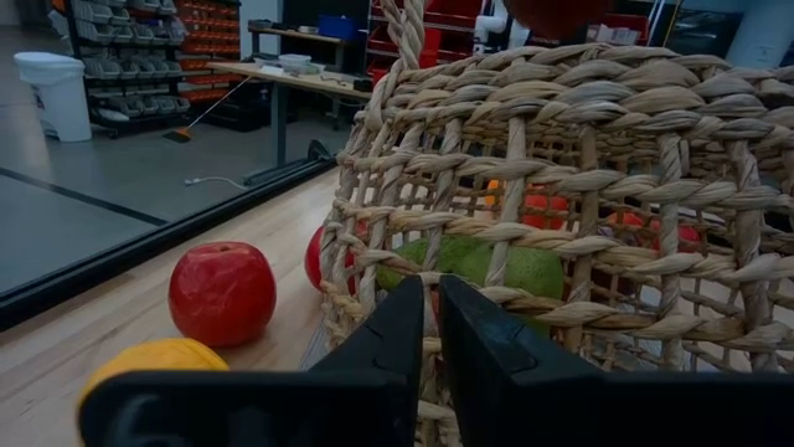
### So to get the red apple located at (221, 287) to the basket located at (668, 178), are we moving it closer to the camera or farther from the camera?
Closer.

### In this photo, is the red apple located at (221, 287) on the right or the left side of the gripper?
Left.

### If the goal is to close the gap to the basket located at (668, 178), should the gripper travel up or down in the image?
Up.

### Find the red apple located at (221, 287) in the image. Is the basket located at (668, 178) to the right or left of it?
Right.

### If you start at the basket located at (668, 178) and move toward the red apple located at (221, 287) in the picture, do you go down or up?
Down.

